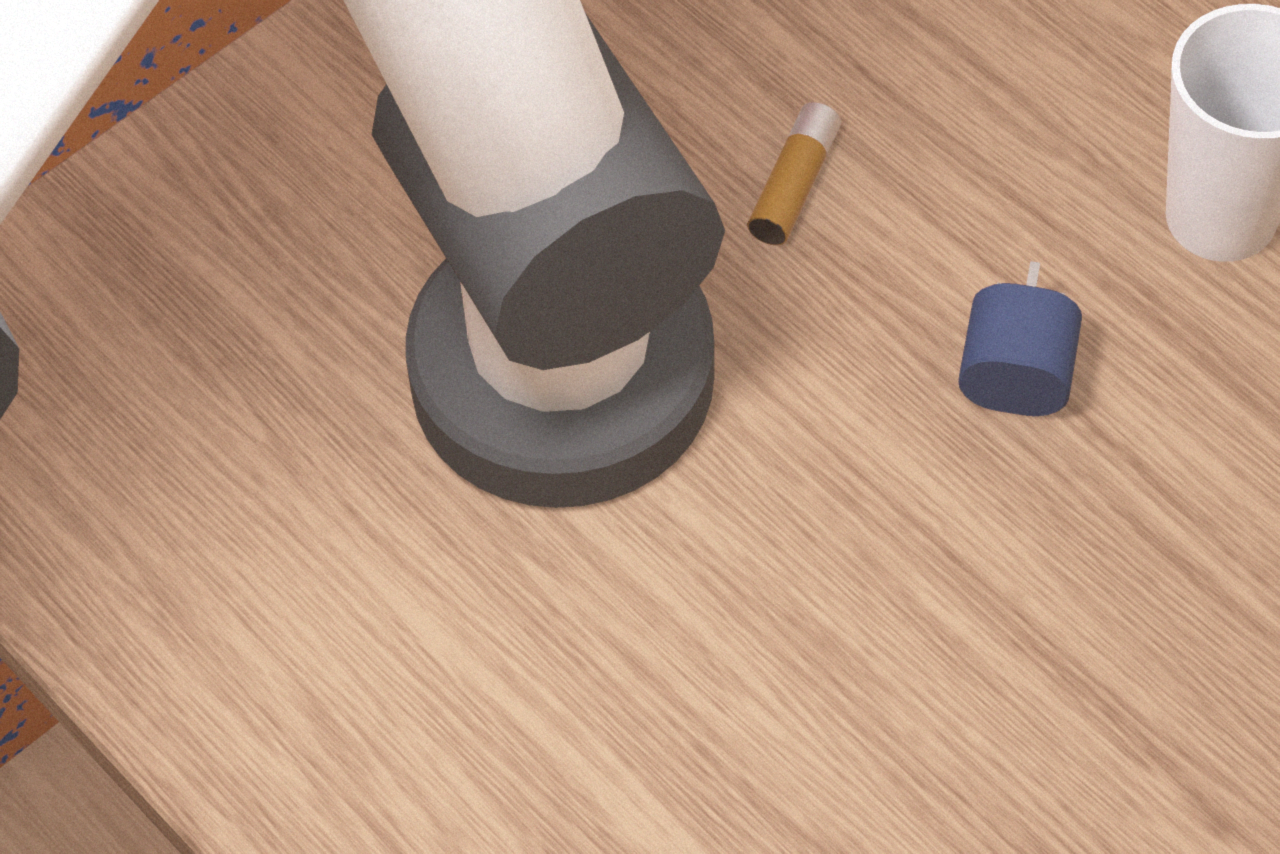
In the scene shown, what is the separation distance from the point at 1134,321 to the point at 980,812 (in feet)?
0.76

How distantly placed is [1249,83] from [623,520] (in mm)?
314

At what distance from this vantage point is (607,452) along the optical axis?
3.915 ft

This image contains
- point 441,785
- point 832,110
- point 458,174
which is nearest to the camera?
point 458,174

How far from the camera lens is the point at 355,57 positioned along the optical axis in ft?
4.40

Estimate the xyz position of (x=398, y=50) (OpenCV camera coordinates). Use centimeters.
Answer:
(-7.9, -12.2, 99.1)

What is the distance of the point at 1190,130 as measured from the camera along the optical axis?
1.20 metres

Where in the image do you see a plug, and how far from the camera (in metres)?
(1020,348), 1.208 metres

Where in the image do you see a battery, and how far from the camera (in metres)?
(794, 174), 1.281 metres

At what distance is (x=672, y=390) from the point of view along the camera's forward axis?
1.21 meters

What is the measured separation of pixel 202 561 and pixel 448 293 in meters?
0.15

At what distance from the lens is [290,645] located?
1.19 meters

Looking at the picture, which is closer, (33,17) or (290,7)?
(33,17)

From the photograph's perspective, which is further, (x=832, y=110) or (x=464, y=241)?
(x=832, y=110)

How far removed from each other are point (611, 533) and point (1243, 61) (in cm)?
32.1

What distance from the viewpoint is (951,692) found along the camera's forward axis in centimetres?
117.5

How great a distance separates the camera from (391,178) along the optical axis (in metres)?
1.31

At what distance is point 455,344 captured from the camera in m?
1.22

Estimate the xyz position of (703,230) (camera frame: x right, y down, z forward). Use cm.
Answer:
(2.3, -7.2, 111.2)
